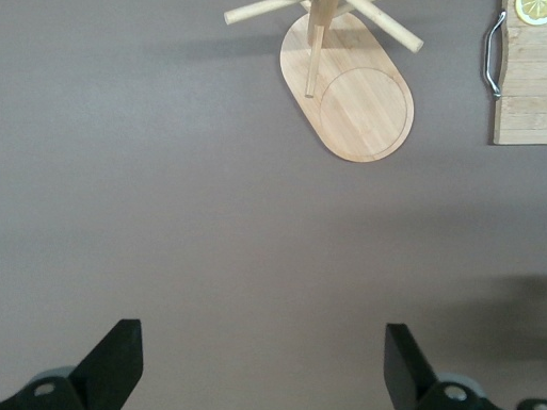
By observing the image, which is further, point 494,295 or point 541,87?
point 494,295

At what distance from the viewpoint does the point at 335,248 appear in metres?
0.61

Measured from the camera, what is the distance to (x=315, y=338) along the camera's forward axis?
63.6 centimetres

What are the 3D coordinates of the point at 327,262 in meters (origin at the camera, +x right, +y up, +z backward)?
(0.081, -0.084, -0.611)

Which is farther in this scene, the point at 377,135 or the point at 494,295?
the point at 494,295

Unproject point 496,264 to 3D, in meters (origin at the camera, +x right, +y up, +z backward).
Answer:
(0.330, -0.088, -0.599)

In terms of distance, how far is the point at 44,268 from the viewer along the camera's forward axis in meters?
0.64

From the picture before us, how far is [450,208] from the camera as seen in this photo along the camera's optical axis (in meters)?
0.58

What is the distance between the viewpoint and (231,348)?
0.65 m

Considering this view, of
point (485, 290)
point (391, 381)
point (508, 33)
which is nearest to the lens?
point (391, 381)

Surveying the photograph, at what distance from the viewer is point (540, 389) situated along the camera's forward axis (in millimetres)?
635

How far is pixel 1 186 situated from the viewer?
0.61 metres

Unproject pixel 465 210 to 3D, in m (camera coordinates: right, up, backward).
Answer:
(0.277, -0.008, -0.585)

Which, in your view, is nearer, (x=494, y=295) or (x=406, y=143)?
(x=406, y=143)

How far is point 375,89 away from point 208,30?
0.24 m

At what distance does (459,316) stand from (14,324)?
0.68 meters

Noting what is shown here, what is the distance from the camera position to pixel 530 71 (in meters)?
0.53

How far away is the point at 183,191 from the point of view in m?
0.60

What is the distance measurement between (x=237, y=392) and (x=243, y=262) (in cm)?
21.5

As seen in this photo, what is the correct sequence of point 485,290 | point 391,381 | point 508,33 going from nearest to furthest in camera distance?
1. point 391,381
2. point 508,33
3. point 485,290

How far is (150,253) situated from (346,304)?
30.0cm

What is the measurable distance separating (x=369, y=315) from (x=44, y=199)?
0.51 m

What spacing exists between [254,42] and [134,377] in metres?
0.49
